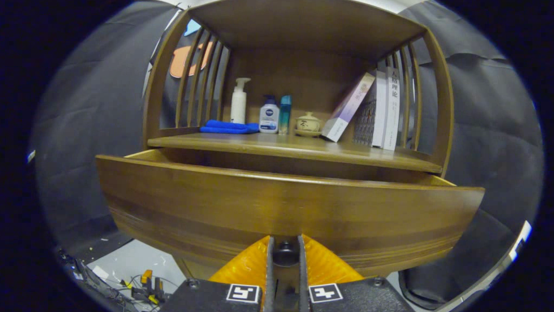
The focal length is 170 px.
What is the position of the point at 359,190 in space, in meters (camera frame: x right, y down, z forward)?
(0.064, 0.030, 0.122)

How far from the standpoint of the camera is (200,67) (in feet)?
1.23

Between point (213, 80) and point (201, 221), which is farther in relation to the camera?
point (213, 80)

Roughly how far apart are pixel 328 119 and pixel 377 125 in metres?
0.18

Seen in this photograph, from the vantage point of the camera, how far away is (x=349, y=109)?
0.39m

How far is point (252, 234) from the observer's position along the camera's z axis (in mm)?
135

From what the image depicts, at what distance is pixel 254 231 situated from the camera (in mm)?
135

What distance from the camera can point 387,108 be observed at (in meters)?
0.36

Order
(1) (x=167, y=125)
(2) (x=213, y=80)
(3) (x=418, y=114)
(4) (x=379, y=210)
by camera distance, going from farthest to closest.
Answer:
(1) (x=167, y=125) > (2) (x=213, y=80) > (3) (x=418, y=114) > (4) (x=379, y=210)

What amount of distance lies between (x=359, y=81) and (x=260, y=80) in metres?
0.33

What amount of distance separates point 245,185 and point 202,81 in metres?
0.43

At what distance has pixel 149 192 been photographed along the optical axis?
0.14m

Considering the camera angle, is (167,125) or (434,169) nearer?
(434,169)

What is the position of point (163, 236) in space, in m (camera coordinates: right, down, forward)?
(-0.134, 0.101, 0.147)

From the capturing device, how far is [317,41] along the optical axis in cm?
43.0

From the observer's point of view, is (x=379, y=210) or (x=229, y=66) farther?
(x=229, y=66)

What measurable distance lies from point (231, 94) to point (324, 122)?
1.126 feet

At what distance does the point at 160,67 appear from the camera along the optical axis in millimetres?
233

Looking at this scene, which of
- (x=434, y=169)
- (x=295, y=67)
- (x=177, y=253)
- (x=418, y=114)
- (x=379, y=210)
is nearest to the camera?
(x=379, y=210)

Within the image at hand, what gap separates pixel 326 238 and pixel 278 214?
5.1cm

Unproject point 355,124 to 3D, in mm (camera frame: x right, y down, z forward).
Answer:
(258, -124, 530)

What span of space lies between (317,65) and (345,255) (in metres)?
0.61

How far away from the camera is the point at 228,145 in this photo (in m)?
0.24
